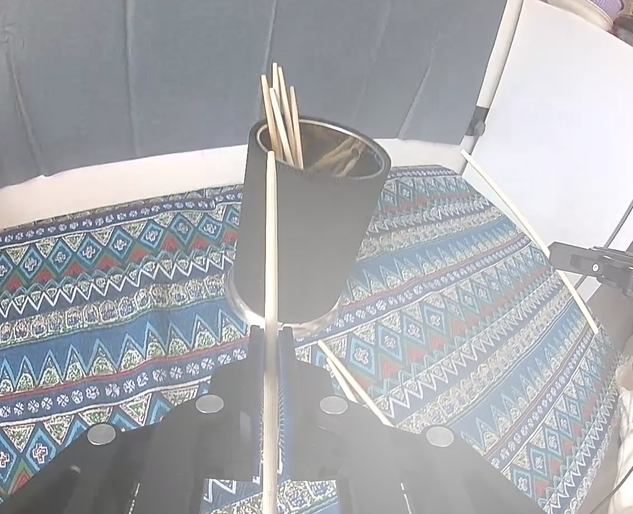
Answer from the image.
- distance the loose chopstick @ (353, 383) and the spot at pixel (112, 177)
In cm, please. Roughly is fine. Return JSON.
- {"estimate_cm": 44}
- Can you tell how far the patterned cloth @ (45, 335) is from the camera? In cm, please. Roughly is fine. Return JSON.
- {"estimate_cm": 23}
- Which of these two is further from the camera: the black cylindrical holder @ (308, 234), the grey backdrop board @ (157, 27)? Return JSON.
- {"estimate": "grey backdrop board"}
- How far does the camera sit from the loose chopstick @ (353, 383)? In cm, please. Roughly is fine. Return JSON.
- {"estimate_cm": 29}
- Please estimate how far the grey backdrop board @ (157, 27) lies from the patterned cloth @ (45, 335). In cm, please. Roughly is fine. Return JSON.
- {"estimate_cm": 38}
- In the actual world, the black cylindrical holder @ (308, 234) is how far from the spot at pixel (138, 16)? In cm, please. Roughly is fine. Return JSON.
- {"estimate_cm": 36}
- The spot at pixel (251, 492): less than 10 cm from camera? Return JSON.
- {"estimate": false}
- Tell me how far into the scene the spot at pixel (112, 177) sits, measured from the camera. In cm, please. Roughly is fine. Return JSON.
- {"estimate_cm": 44}
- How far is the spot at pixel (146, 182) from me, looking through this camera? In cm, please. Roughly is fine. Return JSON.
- {"estimate_cm": 48}
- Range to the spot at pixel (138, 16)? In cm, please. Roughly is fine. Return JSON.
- {"estimate_cm": 31}
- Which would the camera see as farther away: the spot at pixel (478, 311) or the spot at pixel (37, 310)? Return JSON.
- {"estimate": "spot at pixel (478, 311)"}
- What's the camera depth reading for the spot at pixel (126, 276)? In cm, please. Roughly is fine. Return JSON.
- {"estimate_cm": 31}
